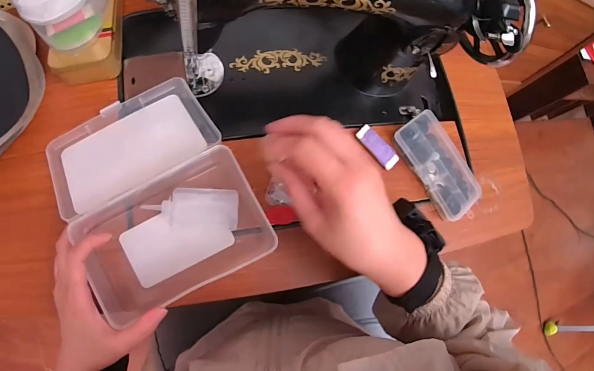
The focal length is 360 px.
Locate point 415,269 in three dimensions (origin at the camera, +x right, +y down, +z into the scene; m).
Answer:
(0.102, 0.069, 0.290)

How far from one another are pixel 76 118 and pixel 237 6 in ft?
0.719

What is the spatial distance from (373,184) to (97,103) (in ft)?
0.987

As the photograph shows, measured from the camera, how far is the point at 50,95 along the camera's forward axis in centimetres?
33.9

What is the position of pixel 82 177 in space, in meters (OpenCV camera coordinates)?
(-0.209, -0.008, 0.311)

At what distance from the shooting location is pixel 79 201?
0.300m

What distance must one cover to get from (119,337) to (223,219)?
0.154 meters

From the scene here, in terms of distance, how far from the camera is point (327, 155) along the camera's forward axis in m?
0.253

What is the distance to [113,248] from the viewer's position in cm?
32.8

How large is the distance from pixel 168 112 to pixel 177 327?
342 millimetres

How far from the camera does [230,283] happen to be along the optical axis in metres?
0.349

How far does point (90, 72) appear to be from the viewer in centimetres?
32.5

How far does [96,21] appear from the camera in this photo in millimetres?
310

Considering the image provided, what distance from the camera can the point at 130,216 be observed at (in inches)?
13.44

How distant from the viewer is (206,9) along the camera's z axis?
0.261 metres

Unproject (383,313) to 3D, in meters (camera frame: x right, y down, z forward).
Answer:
(0.092, 0.128, 0.346)

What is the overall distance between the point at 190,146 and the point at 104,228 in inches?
4.91
